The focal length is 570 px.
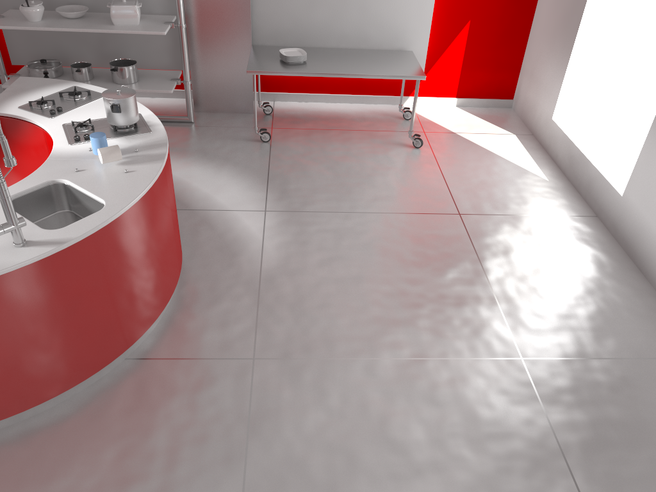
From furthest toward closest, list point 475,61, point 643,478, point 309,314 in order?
point 475,61 → point 309,314 → point 643,478

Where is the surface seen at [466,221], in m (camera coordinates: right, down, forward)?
(1.06, -0.18, 4.33)

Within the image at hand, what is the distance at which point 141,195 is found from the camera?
2765 millimetres

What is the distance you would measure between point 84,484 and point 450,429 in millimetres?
1693

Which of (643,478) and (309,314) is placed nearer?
(643,478)

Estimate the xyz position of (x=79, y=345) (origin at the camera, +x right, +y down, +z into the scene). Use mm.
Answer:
(-1176, 471, 2685)

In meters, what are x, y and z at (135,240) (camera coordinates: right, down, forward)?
(-0.95, -0.03, 2.79)

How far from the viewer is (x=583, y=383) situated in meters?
3.07

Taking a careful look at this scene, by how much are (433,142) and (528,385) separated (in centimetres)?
296

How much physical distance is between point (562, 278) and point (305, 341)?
1830 mm

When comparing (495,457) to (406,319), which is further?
(406,319)

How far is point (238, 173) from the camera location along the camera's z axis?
4.77 m

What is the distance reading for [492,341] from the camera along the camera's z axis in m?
3.30

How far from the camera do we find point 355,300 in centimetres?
353

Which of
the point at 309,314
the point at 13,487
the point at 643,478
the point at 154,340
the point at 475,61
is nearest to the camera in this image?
the point at 13,487

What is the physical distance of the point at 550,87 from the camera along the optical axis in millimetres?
5319

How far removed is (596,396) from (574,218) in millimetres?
1840

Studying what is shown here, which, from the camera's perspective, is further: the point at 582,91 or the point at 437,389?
the point at 582,91

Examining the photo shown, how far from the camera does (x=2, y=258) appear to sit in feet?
7.55

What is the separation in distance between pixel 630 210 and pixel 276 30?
345cm

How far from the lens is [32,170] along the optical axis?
11.9ft

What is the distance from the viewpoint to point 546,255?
4022mm

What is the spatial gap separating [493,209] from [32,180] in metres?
3.24
